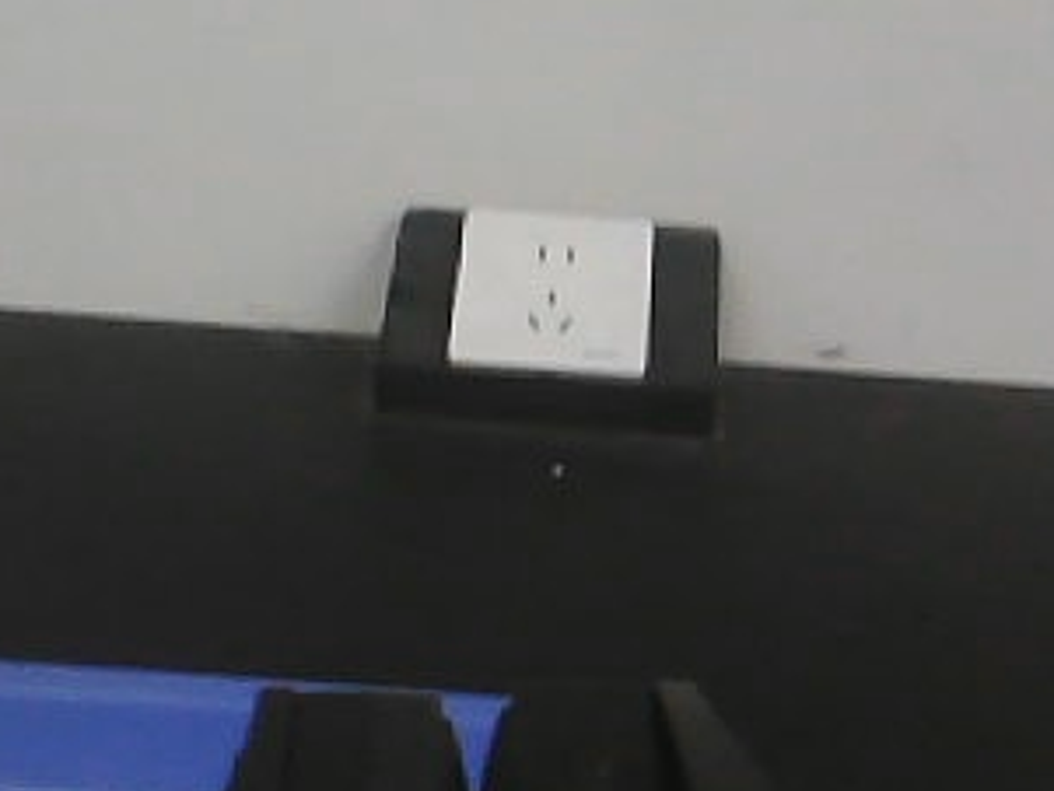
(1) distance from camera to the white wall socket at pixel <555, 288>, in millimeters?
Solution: Estimated at 773 mm.
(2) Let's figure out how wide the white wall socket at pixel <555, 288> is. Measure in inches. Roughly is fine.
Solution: It's about 3 in across.
